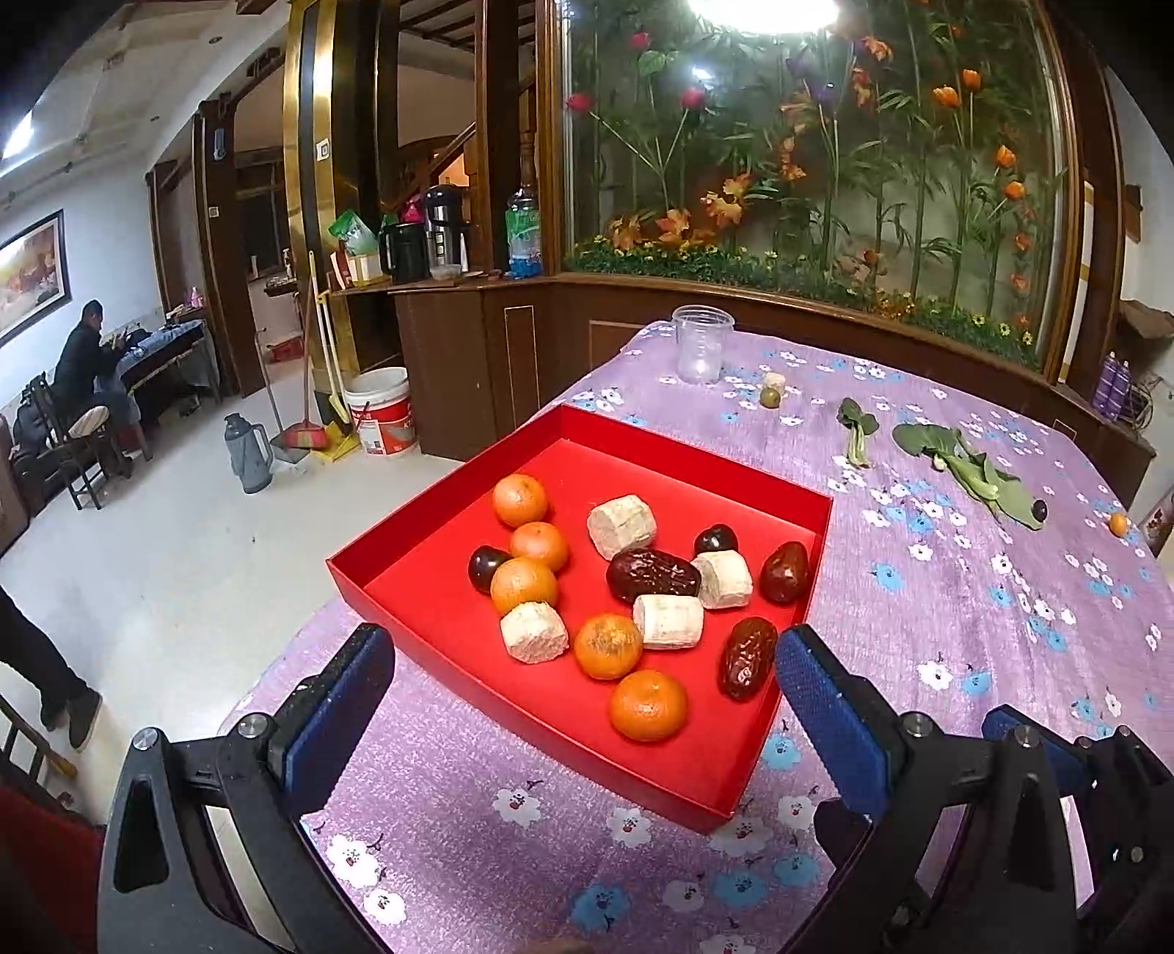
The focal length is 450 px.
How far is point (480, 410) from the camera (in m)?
1.638
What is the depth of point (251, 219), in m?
2.825
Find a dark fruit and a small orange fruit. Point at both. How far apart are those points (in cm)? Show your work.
Dark fruit: at (719, 538), depth ≈ 26.7 cm
Small orange fruit: at (519, 498), depth ≈ 28.1 cm
Offset across the image ≈ 12.5 cm
Depth offset = 28.1 - 26.7 = 1.4 cm
Total distance = sqrt(offset across the image^2 + depth offset^2) = sqrt(12.5^2 + 1.4^2) = 12.6 cm
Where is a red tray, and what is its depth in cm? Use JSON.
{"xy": [401, 574], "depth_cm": 25.9}
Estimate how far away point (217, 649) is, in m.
0.999
